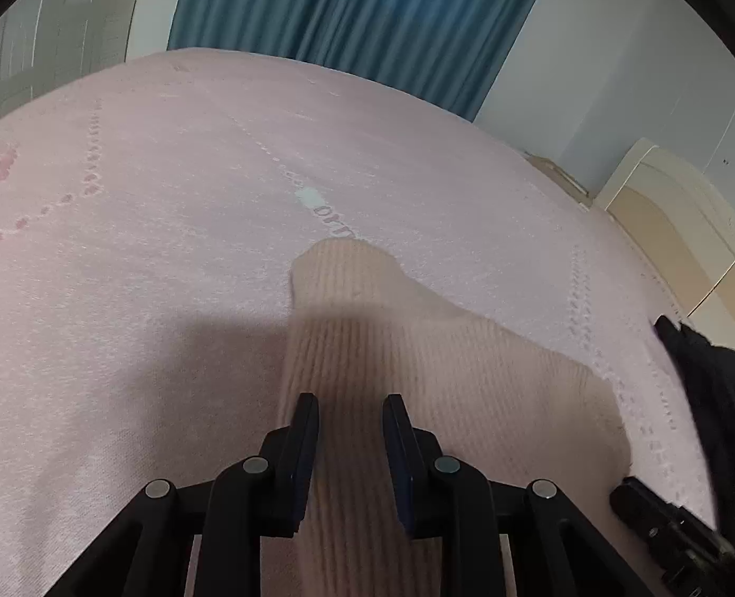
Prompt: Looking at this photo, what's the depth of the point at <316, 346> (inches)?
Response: about 5.4 inches

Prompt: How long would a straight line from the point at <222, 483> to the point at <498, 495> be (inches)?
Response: about 2.6 inches

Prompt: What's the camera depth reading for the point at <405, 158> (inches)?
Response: about 18.4 inches

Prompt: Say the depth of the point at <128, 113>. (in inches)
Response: about 12.1 inches

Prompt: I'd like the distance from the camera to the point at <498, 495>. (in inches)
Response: about 2.6 inches

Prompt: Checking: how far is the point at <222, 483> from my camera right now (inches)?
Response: about 2.4 inches

